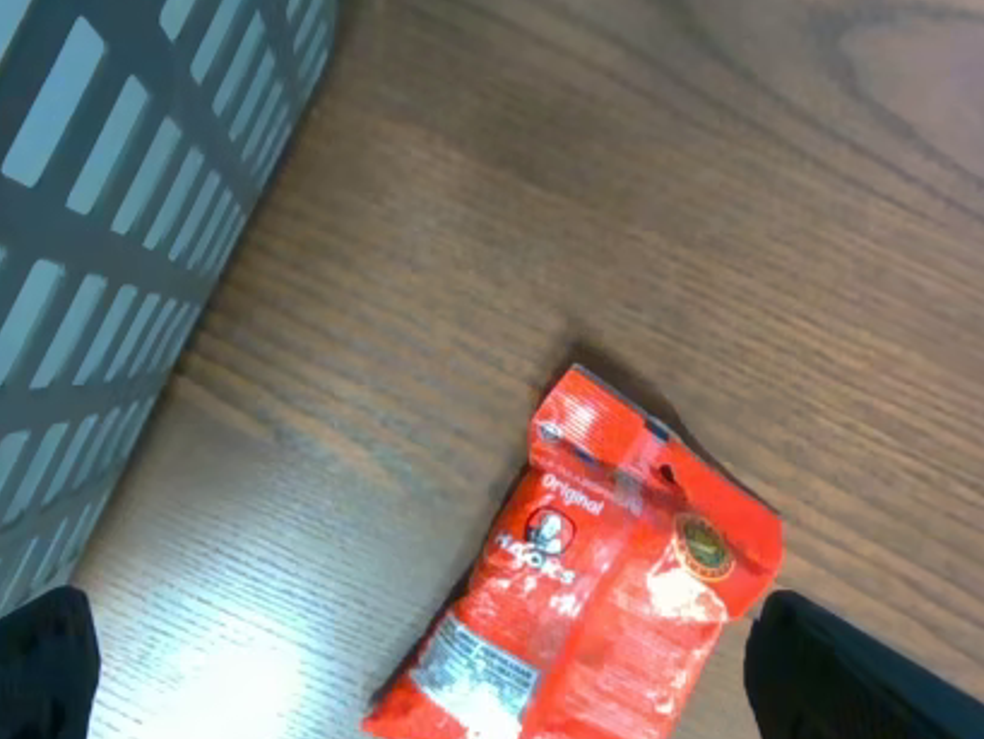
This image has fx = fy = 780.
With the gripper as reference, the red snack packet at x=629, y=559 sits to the right.
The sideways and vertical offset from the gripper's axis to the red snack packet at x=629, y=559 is 3.1 in right and 4.8 in down.
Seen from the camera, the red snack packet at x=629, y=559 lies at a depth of 11.4 in.
